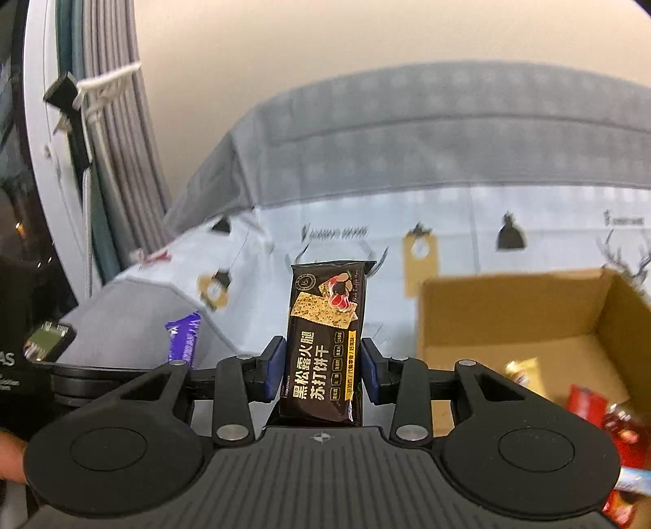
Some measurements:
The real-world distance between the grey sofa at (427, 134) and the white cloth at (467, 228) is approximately 0.18 m.
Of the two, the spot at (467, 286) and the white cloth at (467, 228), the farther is the white cloth at (467, 228).
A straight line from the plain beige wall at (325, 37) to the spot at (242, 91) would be 0.28 m long.
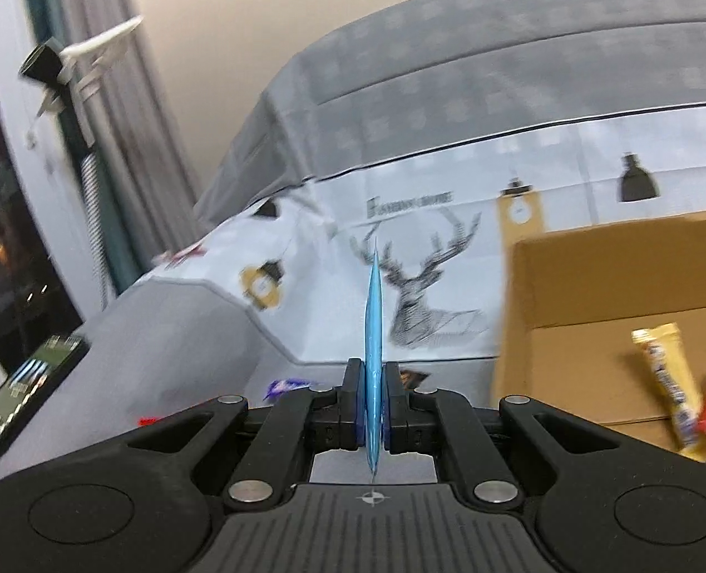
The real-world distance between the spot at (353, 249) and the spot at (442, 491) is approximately 0.57 m.
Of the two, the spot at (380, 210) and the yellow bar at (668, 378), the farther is the spot at (380, 210).
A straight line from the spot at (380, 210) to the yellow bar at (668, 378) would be 0.45 m long.
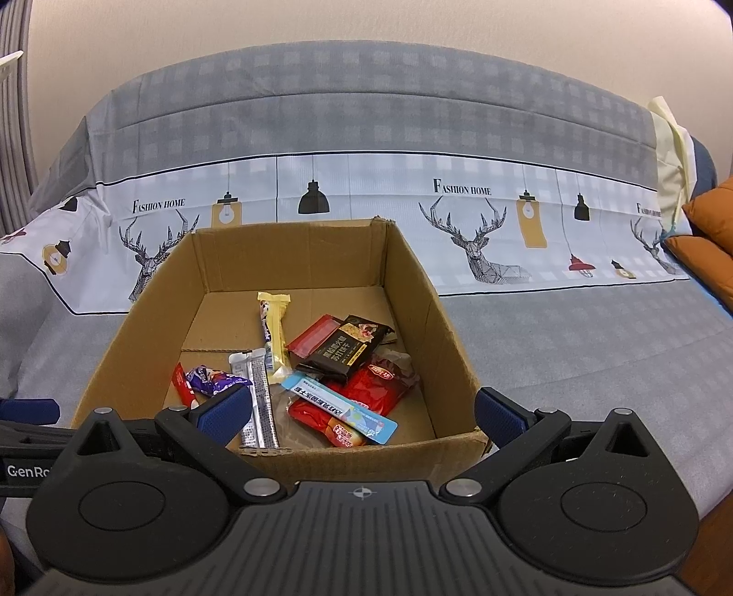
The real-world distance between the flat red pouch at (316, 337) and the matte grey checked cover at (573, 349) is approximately 0.35 m.
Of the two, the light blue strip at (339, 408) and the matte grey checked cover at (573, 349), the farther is the matte grey checked cover.
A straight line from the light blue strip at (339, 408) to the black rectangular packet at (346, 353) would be 0.06 m long.
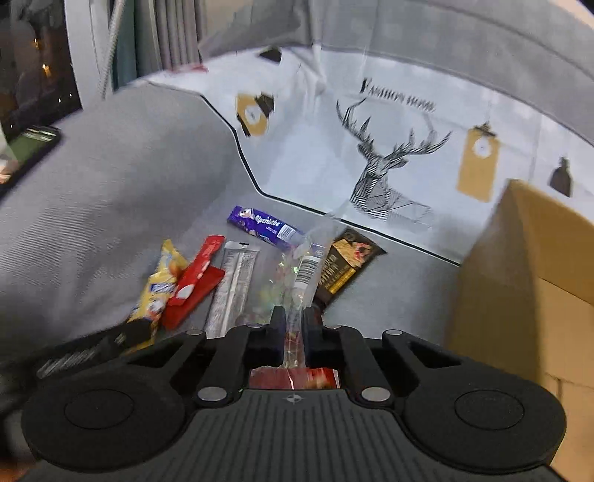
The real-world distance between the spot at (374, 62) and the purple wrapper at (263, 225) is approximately 0.34 m.
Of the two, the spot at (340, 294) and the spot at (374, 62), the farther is the spot at (374, 62).
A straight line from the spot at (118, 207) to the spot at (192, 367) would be 0.18 m long.
